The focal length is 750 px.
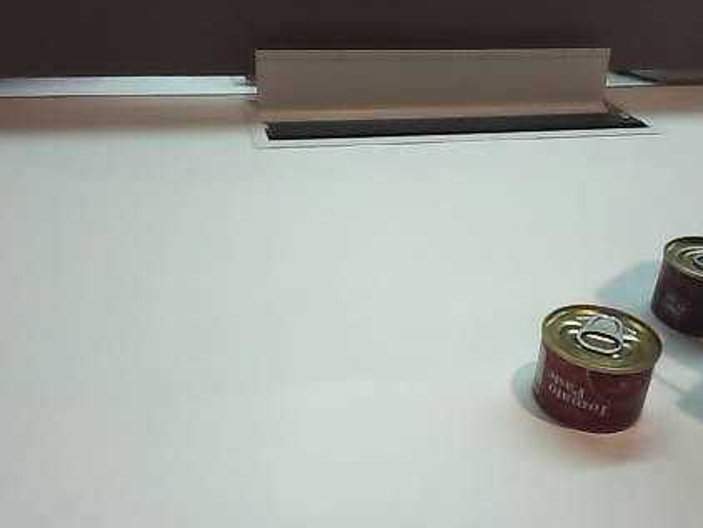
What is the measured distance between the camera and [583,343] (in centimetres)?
34.6

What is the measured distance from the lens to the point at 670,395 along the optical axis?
1.225 ft

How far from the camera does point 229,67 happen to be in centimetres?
77.3

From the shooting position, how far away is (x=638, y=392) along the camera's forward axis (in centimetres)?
34.1

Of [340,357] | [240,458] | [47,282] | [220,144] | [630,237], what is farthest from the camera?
[220,144]

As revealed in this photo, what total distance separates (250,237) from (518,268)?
18.1 cm

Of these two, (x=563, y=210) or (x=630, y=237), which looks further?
(x=563, y=210)

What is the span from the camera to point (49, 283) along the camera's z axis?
1.500 ft

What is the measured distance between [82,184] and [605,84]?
0.552 m

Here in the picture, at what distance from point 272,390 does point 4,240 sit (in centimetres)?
24.0

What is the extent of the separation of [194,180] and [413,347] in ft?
0.893

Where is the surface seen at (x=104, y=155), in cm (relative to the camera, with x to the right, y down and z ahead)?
(-20.3, -8.9, 63.8)

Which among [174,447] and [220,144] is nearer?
[174,447]

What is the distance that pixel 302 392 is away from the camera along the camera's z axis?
0.372 m

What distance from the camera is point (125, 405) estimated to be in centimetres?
36.0

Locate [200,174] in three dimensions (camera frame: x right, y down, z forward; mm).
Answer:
(-120, -71, 611)

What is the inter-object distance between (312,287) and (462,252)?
0.362 feet

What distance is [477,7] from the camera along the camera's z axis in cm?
78.2

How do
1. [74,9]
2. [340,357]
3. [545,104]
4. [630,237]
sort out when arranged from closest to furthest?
[340,357]
[630,237]
[74,9]
[545,104]

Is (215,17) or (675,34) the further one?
(675,34)

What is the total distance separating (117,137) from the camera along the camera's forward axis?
2.229 feet

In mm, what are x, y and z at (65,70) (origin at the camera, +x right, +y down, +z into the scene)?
(-274, -185, 751)

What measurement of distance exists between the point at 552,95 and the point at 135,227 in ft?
1.608
